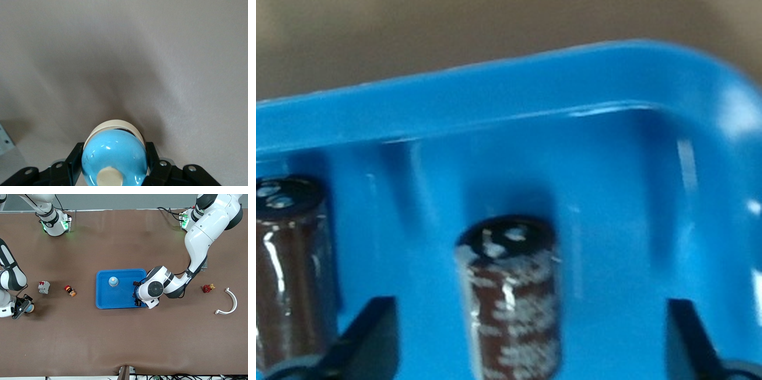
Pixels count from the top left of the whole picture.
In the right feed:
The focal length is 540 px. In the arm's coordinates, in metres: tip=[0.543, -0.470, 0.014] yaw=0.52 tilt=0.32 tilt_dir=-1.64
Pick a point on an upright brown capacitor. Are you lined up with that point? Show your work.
Upright brown capacitor: at (511, 305)
Spot straight below the gripper: (531, 336)
Error right in the picture ≈ -0.005 m
Error up in the picture ≈ 0.014 m
Picture right, in the arm's axes = (cos(yaw), sin(yaw)) = (cos(0.52), sin(0.52)) = (0.868, 0.497)
Picture up, in the arm's axes = (-sin(yaw), cos(yaw)) = (-0.497, 0.868)
Move = error right · picture right + error up · picture up = -0.005 · (0.868, 0.497) + 0.014 · (-0.497, 0.868) = (-0.011, 0.010) m
Target = tip + move = (0.543, -0.470) + (-0.011, 0.010) = (0.532, -0.460) m
Length of the move = √((-0.011)² + 0.010²) = 0.015 m
Lined up (within 0.02 m)? 0.015 < 0.02, so yes
